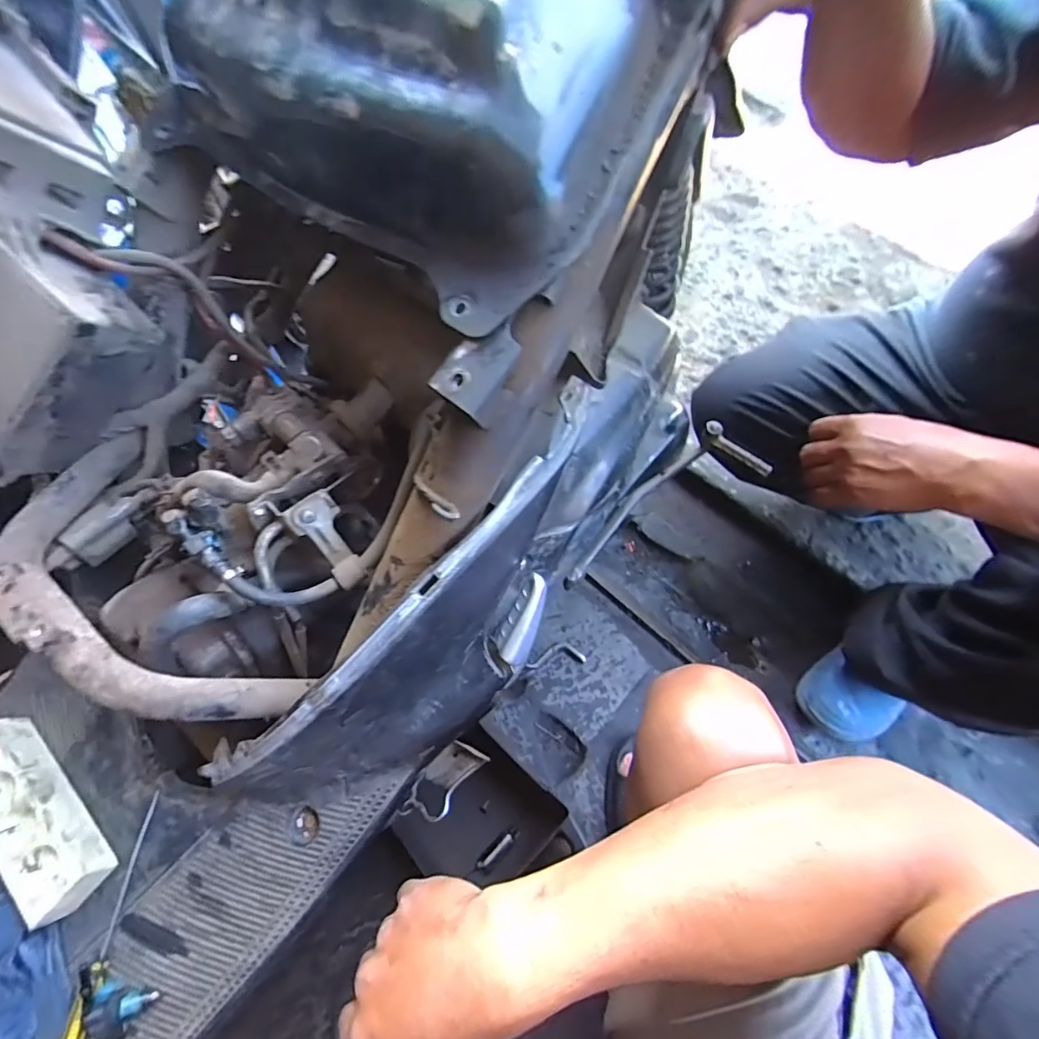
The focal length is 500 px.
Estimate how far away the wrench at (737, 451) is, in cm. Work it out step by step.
Edges: (705, 423), (768, 475)
Actual size across the view ≈ 8.8 cm
Apparent size = √((768 − 705)² + (475 − 423)²) = 82 px
Depth = focal length × actual size ÷ apparent size = 500 × 8.8 ÷ 82 = 53.7 cm
